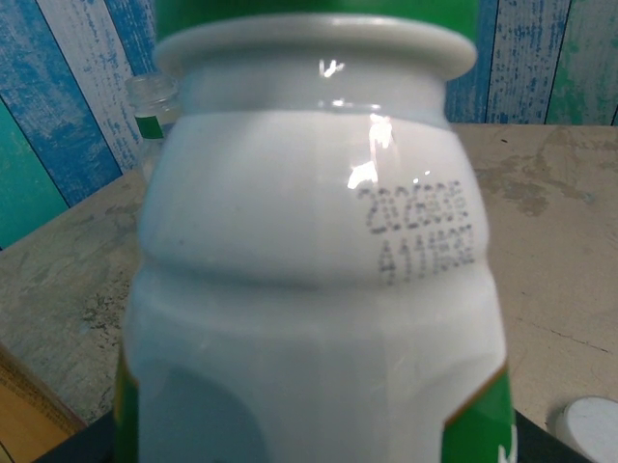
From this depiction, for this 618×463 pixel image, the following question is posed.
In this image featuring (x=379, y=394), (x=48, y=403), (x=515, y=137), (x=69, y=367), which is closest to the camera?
(x=379, y=394)

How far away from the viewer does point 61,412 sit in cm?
16.7

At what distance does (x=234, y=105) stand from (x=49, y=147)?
1.774 feet

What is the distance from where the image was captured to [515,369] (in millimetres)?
226

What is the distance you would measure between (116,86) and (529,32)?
1.911 feet

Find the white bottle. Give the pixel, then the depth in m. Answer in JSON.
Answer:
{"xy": [319, 290], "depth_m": 0.051}

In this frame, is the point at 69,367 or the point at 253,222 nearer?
the point at 253,222

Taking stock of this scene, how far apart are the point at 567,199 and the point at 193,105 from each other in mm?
397

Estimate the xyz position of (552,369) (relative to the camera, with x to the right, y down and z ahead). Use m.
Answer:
(0.145, 0.082, 0.223)

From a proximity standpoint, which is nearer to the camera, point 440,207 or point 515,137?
point 440,207

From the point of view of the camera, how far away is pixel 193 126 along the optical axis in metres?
0.059

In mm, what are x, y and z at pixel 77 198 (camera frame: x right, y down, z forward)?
(-324, -47, 520)

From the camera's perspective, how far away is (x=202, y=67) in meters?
0.060

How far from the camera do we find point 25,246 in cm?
43.1

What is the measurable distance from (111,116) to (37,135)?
4.33 inches

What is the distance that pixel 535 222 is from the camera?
0.336 metres

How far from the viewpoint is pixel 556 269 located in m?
0.287

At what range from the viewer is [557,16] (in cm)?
47.2
